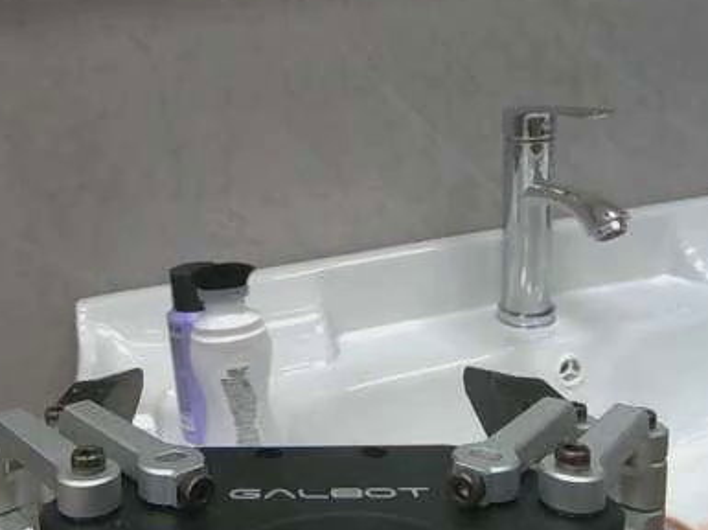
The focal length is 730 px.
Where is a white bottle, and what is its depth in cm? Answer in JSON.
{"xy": [230, 335], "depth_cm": 37.9}
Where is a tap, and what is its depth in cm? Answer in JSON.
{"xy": [532, 194], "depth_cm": 60.3}
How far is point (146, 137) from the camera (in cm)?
61.5
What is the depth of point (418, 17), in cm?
64.9
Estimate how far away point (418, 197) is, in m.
0.68
